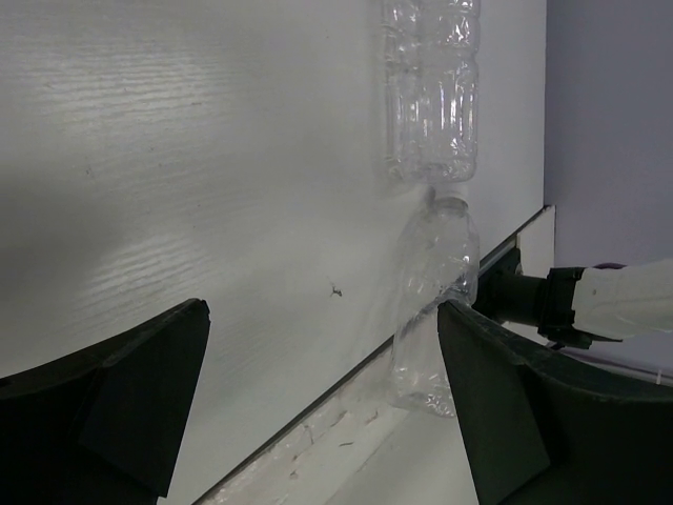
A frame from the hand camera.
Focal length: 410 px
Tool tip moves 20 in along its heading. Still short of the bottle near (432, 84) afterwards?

nope

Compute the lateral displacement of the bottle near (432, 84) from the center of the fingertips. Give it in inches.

3.1 right

